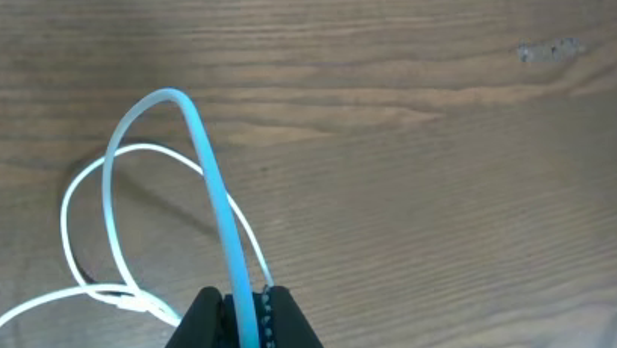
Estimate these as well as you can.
The spot at (587,347) is less than 20 cm from camera, true?
No
How far is the spot at (390,23) from where the picture was taken?
It's 40.7 cm away.
Compute the depth of the spot at (192,183) in camera coordinates.
Close to 31.4 cm.
How far back from the lens is the spot at (50,93)?
Estimated at 28.9 cm.
How far is the spot at (389,301) from me, looking through this camera?
Approximately 35.3 cm.
What depth would a depth sensor at the camera report for the spot at (74,67)?
Maybe 29.9 cm.
the depth at the spot at (170,173)?
31.0 cm or so.
how far is the spot at (587,347) from the spot at (170,173) in real life
Best guess: 34.1 cm.
